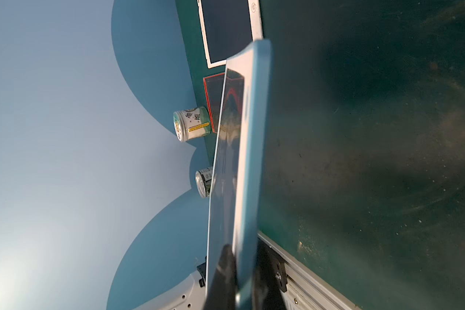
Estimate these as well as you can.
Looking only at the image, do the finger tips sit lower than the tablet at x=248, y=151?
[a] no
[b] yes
b
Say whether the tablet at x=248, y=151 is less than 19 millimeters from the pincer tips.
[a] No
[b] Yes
a
